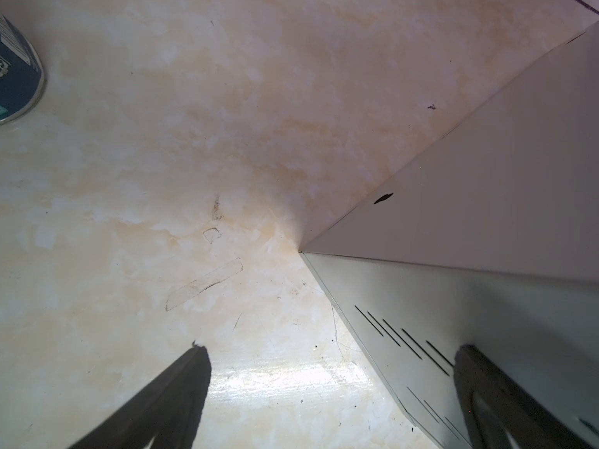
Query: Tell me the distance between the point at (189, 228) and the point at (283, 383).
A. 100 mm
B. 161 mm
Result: B.
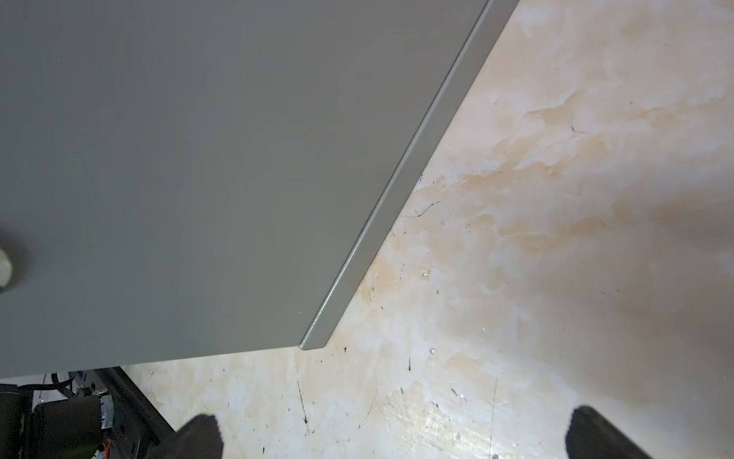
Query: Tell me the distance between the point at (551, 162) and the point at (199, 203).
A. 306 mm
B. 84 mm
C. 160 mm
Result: C.
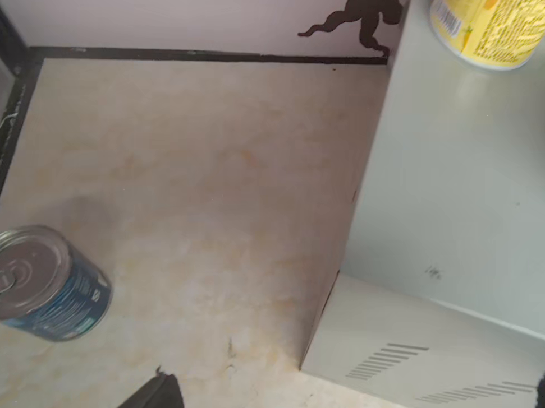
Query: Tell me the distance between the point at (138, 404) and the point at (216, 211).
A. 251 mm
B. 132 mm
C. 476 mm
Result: C.
